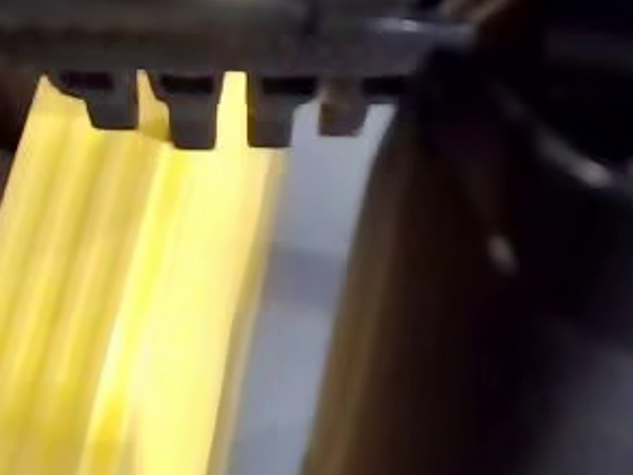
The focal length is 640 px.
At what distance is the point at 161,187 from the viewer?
0.552ft

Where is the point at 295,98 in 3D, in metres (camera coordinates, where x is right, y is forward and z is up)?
(-0.003, 0.112, 0.024)

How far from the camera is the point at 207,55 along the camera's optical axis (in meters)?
0.072

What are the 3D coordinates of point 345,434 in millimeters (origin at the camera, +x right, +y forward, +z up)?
(3, 66, -19)

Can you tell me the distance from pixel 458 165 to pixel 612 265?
0.013 metres

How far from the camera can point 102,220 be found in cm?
16.4

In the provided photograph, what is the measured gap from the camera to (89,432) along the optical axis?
0.164 meters

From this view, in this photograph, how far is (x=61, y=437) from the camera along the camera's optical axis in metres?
0.163

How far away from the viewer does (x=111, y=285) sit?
0.538ft

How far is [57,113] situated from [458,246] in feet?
0.465

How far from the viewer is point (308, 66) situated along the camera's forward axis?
7.5 centimetres

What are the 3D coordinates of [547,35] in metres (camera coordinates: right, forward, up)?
(0.018, 0.051, 0.016)

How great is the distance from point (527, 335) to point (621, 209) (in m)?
0.011

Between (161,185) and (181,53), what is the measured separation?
0.100 metres

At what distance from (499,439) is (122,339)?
130 mm

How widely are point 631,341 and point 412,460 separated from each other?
0.069 ft

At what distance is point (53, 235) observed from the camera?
6.45 inches

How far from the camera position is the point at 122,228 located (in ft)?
0.539
